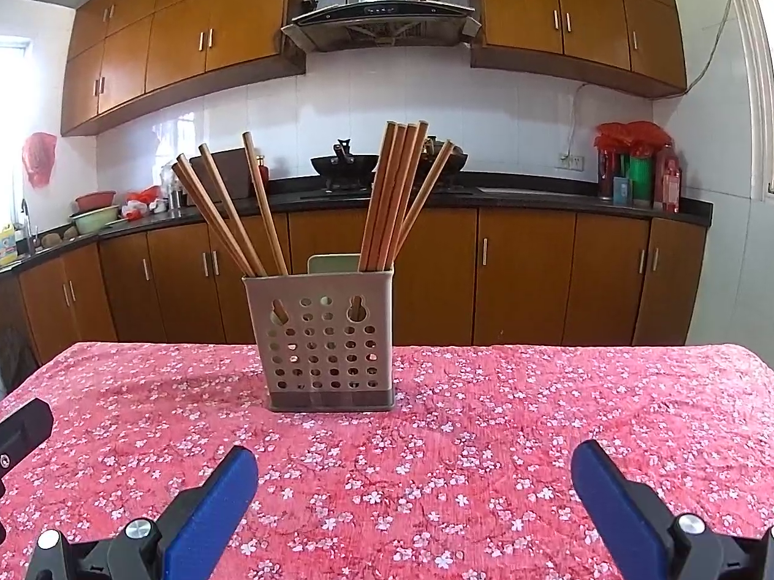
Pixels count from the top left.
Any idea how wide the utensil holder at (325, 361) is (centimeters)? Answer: About 12.7 centimeters.
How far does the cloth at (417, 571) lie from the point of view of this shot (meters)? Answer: About 0.207 meters.
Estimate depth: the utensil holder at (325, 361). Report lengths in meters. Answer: About 0.349 meters.
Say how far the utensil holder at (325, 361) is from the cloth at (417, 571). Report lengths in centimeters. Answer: About 20.8 centimeters.
